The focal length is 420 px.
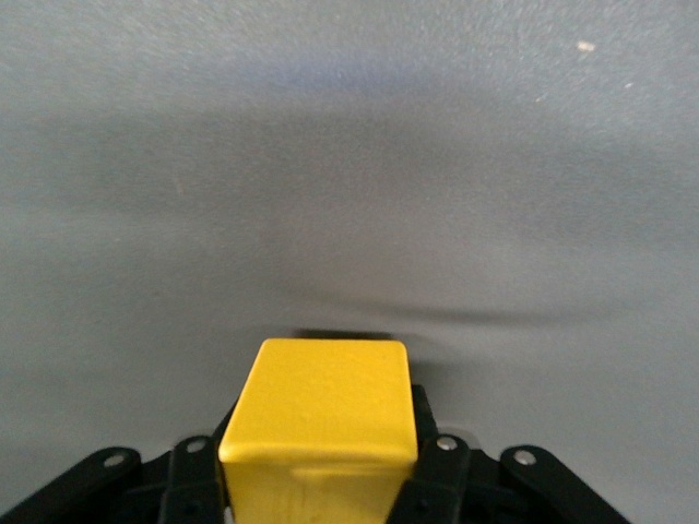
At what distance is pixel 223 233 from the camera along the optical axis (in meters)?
0.146

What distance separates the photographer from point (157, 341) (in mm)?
166

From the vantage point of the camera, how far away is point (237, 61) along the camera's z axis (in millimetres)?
125

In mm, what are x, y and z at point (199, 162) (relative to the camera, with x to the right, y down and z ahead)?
(-50, -33, 137)

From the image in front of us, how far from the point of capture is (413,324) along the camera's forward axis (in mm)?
156

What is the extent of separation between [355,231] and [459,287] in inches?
1.63

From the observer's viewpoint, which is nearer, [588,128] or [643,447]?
[588,128]

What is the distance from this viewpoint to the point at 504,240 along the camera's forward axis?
0.462 ft

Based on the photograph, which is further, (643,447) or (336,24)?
(643,447)

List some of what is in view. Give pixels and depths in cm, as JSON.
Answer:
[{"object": "block", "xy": [317, 420], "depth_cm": 11.6}]

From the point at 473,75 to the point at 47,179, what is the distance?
0.143 metres

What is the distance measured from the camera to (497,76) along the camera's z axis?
4.79 inches

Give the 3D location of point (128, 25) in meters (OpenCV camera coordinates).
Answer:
(-0.066, -0.070, 0.123)

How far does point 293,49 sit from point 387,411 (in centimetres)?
10.8

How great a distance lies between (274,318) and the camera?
0.519 ft

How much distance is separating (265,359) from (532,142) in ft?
0.357

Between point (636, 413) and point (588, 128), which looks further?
point (636, 413)

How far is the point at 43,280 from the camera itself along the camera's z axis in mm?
159
